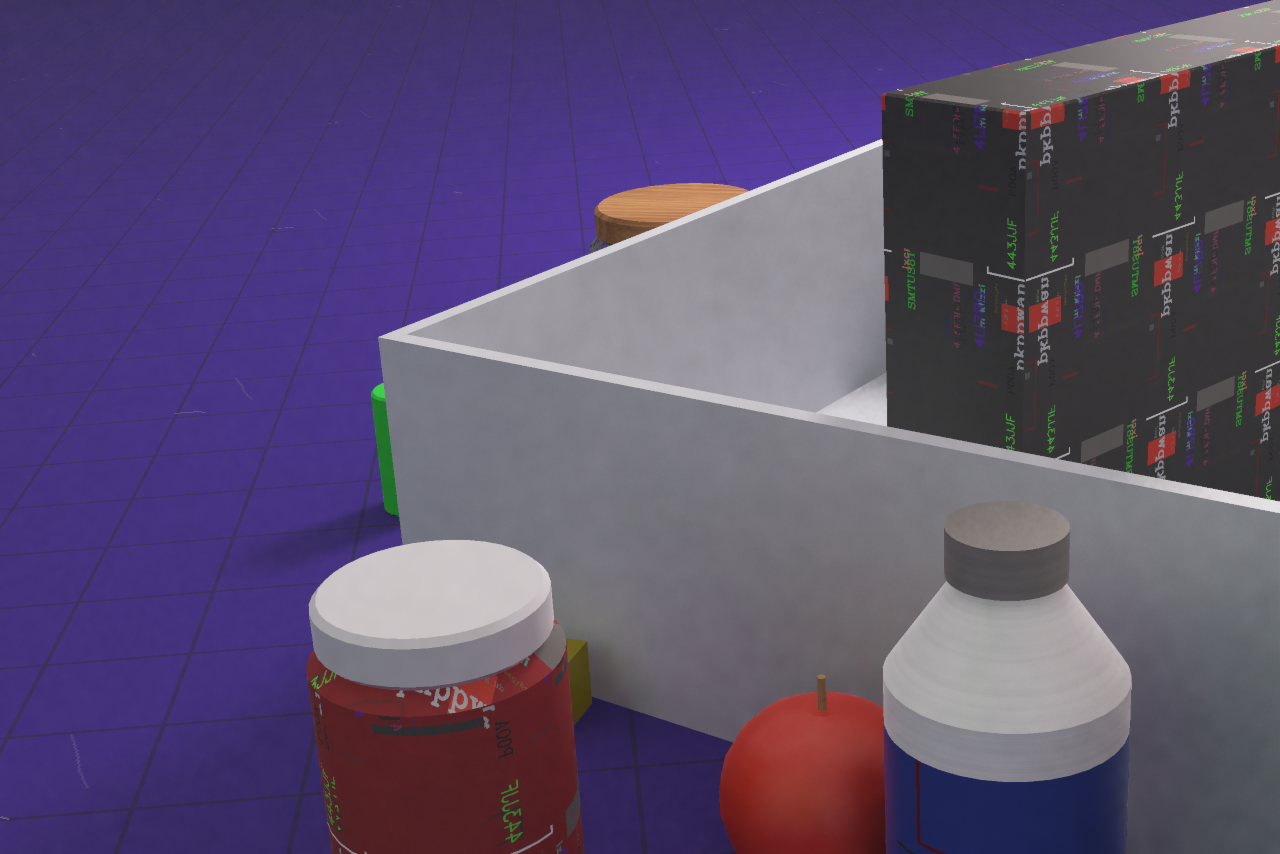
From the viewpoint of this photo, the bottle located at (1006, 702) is 17 inches away.
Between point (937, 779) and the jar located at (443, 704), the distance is 5 inches.
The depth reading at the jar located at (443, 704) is 19 inches.
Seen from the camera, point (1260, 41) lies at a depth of 24 inches.
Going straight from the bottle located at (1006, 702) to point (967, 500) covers 4 inches.
